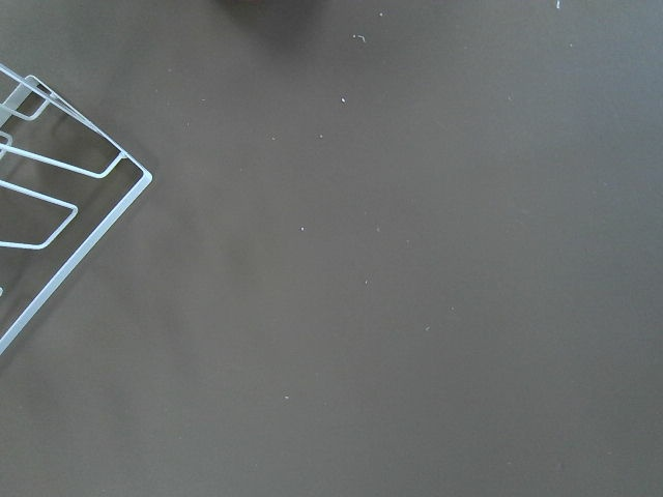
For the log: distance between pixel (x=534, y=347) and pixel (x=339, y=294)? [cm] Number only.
15.6
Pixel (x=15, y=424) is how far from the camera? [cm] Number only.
37.3
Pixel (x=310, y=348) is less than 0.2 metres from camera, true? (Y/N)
N
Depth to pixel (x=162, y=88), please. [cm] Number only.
39.4
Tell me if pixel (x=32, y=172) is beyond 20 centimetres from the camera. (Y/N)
Y
